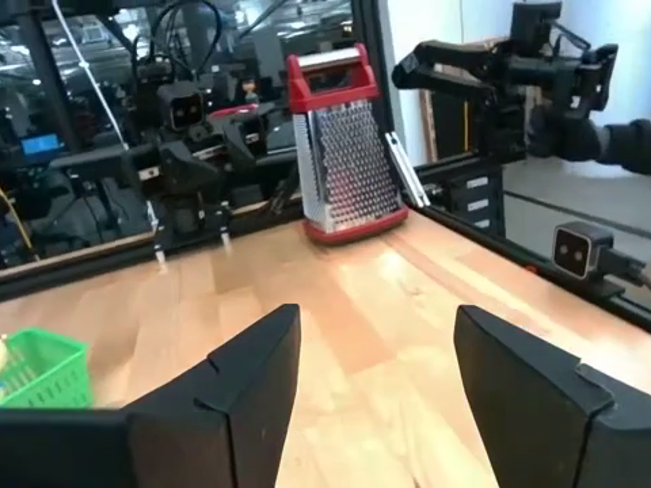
What is the range offset of the spot at 84,137 behind the spot at 365,274, in inches? -> 24.1in.
Can you estimate how far the spot at 360,353 is from the spot at 52,350, in inches? -> 10.7in.
From where this photo was taken, how far away is the spot at 48,202, in inches? -> 119.6in.
From this vantage point, how far off is the spot at 360,353, in inches? -> 15.5in.
How do the spot at 21,82 and the spot at 52,350 compare, which is closer to the camera? -> The spot at 52,350.
Say the depth of the spot at 0,67. Report lengths in inches. -> 116.6in.
